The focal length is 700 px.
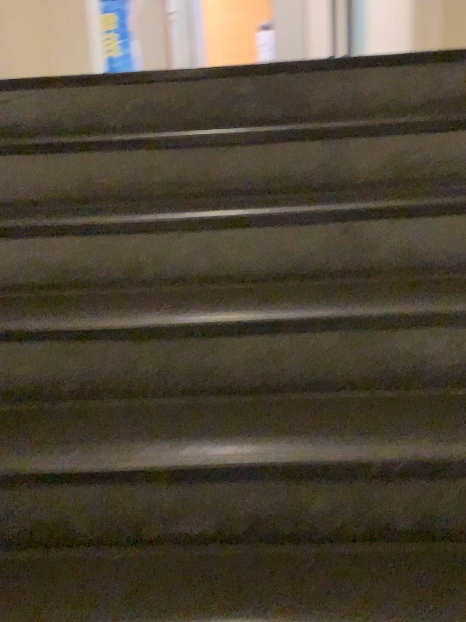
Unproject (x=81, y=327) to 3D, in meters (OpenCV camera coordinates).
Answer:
(-0.30, 0.03, 1.42)

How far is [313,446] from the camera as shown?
119 centimetres

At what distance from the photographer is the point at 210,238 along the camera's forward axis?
1.62m

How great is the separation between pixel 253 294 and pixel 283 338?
0.17 m

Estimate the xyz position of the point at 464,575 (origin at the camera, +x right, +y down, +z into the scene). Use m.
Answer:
(0.37, 0.42, 1.09)

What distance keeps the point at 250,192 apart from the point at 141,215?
33 cm

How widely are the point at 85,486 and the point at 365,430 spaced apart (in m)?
0.50

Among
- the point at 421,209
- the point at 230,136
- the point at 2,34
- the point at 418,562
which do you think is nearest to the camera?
the point at 418,562

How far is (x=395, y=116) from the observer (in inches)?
75.2

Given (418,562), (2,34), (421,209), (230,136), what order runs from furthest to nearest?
(2,34)
(230,136)
(421,209)
(418,562)

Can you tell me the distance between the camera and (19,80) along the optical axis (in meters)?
2.14

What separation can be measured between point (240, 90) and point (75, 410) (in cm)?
110

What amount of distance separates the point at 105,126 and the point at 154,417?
106 centimetres

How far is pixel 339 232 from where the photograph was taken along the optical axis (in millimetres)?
1597

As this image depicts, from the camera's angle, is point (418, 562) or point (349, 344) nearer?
point (418, 562)

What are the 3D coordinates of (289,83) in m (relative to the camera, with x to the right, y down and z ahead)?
(0.16, -0.65, 2.02)

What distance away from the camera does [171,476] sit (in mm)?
1202

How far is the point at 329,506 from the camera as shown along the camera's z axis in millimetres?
1174

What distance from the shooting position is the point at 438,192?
1.76 meters

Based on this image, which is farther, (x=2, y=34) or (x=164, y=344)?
(x=2, y=34)

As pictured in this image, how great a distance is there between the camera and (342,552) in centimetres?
116

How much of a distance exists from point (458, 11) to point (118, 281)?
138 centimetres
